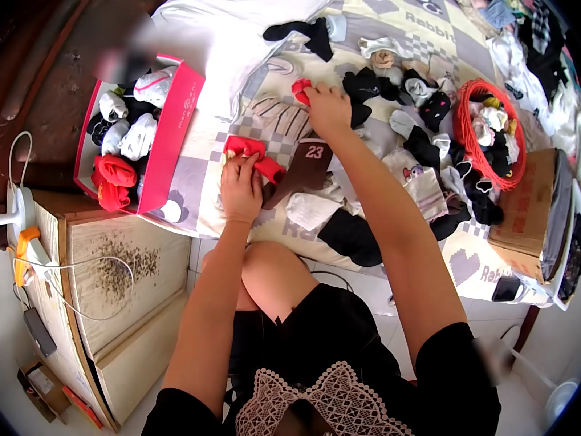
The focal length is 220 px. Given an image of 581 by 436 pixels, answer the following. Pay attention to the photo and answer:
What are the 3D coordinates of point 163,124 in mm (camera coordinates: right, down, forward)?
(-216, -161, 315)

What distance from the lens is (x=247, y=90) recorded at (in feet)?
1.38

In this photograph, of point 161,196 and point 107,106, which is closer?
point 107,106

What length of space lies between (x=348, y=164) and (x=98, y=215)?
519mm

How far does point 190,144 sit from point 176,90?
15.2 centimetres

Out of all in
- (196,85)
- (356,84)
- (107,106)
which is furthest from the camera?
(356,84)

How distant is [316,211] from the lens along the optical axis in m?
0.43

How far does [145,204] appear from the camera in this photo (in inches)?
14.31

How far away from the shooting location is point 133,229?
45.8 cm

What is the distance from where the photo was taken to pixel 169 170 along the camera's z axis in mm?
410

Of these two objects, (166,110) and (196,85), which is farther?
(196,85)

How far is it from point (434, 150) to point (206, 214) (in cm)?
50.0

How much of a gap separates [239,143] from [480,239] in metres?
0.64

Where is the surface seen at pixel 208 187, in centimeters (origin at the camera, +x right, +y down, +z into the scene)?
(-17.4, -6.3, 44.8)

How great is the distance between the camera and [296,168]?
15.80 inches

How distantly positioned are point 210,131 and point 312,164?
234mm

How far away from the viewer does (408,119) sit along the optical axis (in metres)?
0.43

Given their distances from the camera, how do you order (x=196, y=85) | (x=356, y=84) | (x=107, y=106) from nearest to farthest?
(x=107, y=106), (x=196, y=85), (x=356, y=84)

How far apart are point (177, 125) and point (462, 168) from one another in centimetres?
63.7

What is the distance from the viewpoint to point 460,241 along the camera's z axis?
440 millimetres

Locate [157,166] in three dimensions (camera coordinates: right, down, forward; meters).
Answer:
(-0.245, -0.096, 0.353)

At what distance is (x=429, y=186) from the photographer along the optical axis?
402 millimetres

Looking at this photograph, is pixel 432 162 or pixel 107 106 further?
pixel 432 162
